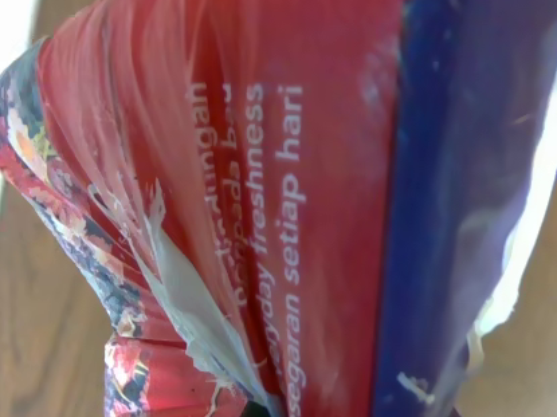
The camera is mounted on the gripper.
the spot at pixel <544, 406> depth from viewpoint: 20.2 centimetres.
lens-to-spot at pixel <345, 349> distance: 6.1 centimetres.
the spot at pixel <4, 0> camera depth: 34.6 centimetres.
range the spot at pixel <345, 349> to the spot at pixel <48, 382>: 37.4 centimetres.
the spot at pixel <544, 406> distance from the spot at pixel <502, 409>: 2.0 centimetres.
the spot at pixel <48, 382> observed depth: 36.2 centimetres.
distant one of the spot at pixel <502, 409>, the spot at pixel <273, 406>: The spot at pixel <502, 409>.
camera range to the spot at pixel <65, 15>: 35.2 centimetres.
